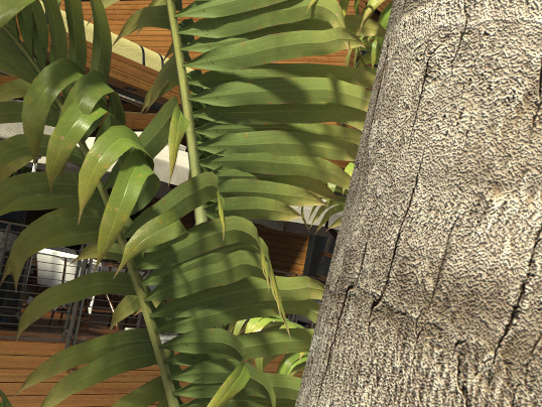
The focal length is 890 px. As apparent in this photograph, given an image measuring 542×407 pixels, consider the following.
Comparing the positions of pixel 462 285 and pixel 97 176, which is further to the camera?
pixel 97 176

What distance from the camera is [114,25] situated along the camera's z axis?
65.6 feet

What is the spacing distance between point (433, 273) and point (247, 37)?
1.61 metres

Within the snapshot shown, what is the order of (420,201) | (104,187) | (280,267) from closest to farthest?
(420,201), (104,187), (280,267)

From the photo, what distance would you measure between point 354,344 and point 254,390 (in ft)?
4.81

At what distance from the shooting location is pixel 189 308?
6.68ft

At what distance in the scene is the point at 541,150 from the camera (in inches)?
21.4

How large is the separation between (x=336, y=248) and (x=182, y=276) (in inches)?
52.4

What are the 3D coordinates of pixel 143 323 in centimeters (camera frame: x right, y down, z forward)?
(-166, 158, 1195)

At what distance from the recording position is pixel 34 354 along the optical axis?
8137mm

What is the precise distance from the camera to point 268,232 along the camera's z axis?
16.6 metres

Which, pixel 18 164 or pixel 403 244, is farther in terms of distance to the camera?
pixel 18 164

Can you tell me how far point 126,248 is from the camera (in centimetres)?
164

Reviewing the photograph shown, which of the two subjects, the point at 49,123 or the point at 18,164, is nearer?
the point at 49,123

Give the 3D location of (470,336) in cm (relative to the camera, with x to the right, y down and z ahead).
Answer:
(12, 8, 54)

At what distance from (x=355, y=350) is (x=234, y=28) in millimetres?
1574

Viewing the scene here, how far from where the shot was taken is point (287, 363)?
4141 millimetres

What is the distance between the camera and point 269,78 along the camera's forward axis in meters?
2.12

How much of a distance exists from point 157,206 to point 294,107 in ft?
1.39

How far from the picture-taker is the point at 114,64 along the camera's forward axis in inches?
447

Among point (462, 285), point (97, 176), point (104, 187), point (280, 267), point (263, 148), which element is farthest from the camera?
point (280, 267)

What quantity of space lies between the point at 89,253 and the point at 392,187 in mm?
1938

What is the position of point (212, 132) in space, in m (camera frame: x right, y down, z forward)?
(-0.14, -0.17, 2.13)
